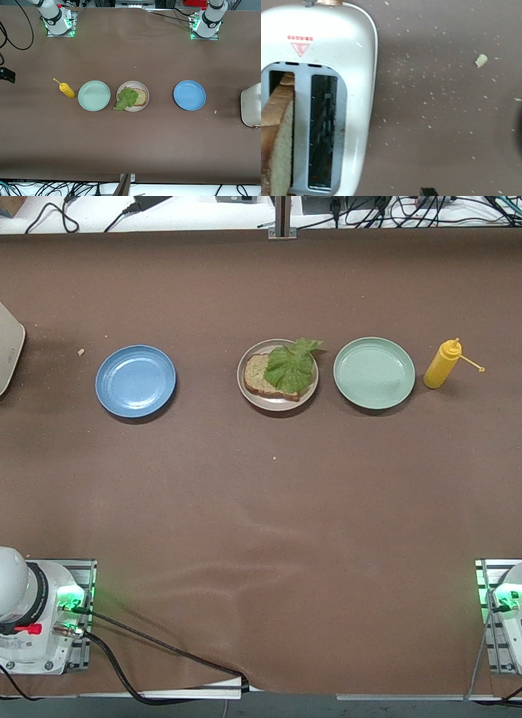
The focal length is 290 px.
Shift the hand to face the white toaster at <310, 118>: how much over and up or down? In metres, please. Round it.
To point right at the white toaster at <310, 118>, I need to shift 0.03 m to the left and 0.02 m up.
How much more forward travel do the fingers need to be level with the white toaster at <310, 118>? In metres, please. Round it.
The along-axis distance from the fingertips to the white toaster at <310, 118> works out to 0.13 m.
